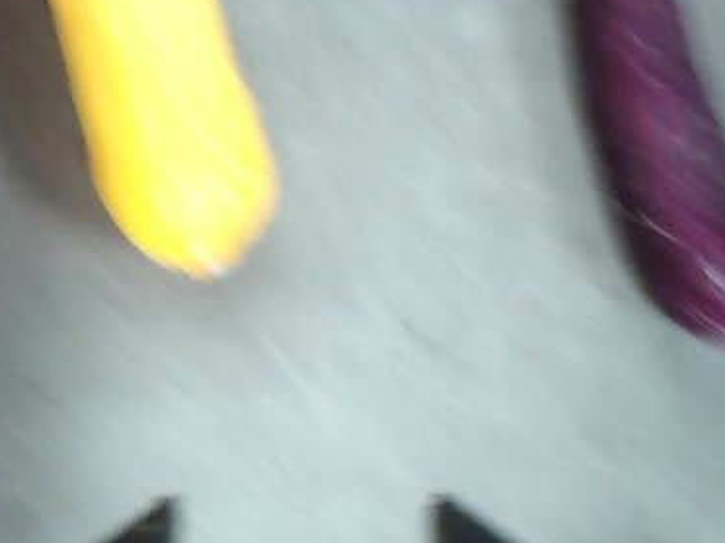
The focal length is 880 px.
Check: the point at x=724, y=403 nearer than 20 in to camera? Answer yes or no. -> Yes.
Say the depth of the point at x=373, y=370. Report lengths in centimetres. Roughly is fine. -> 28
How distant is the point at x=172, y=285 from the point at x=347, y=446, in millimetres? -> 73
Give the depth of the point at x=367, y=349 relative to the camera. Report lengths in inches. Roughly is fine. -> 11
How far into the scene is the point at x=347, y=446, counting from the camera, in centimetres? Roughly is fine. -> 27
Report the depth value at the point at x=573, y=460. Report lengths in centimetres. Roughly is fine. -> 30
